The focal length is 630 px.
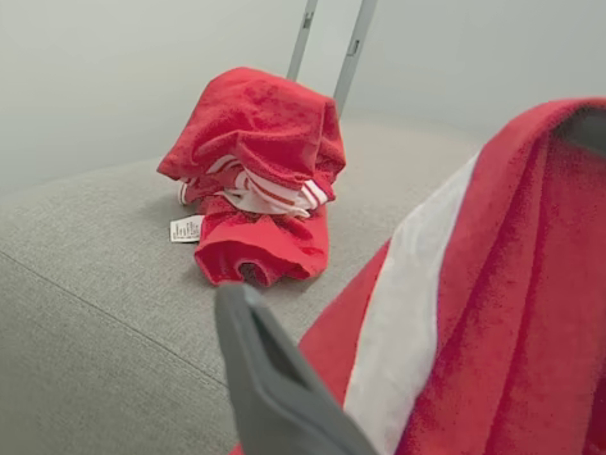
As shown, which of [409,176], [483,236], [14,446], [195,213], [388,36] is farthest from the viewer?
[388,36]

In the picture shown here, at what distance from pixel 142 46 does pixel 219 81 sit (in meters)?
0.587

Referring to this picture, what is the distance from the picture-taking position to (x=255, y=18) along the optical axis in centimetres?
132.8

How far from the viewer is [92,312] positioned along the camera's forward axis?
404mm

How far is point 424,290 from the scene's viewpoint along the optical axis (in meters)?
0.224

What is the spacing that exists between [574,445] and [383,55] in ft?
4.454

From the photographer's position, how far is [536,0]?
1336mm

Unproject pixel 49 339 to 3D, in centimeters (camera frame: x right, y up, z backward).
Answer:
(-17.1, -7.7, -40.4)

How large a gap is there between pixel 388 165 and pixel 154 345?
468mm

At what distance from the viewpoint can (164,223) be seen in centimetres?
50.0

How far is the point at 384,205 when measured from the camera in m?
0.644

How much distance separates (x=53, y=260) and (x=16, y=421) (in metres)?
0.123

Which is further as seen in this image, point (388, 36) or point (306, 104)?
point (388, 36)

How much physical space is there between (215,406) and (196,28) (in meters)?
0.920

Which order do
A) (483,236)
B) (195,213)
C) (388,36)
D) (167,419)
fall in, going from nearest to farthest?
(483,236) → (167,419) → (195,213) → (388,36)

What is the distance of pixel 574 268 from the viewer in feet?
0.730

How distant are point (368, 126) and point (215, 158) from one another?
60.6 cm

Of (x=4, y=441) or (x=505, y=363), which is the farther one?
(x=4, y=441)

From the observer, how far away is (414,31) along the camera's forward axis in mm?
1450

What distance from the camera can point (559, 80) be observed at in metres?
1.352

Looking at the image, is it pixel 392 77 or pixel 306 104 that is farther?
pixel 392 77

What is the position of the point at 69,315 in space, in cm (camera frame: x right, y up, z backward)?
(-15.6, -6.0, -40.6)

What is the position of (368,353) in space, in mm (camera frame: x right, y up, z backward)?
(21, -44, -231)
